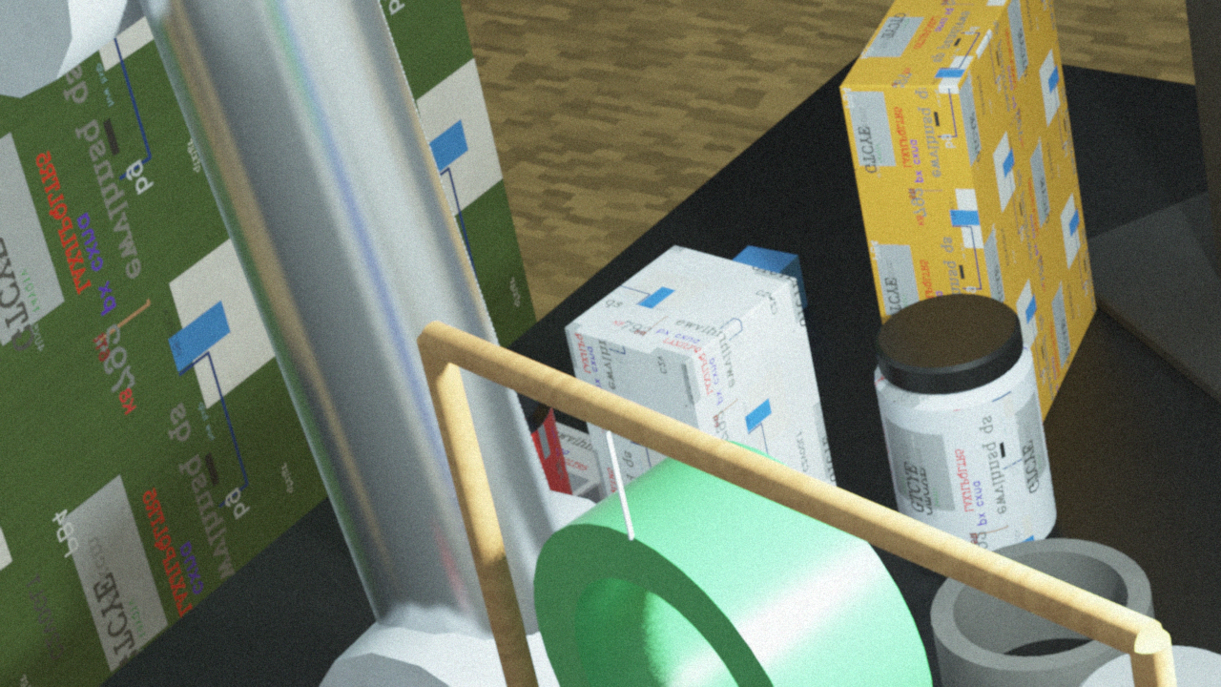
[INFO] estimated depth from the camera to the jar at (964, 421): 1.6m
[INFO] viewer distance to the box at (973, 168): 1.6m
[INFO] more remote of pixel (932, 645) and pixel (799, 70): Pixel (799, 70)
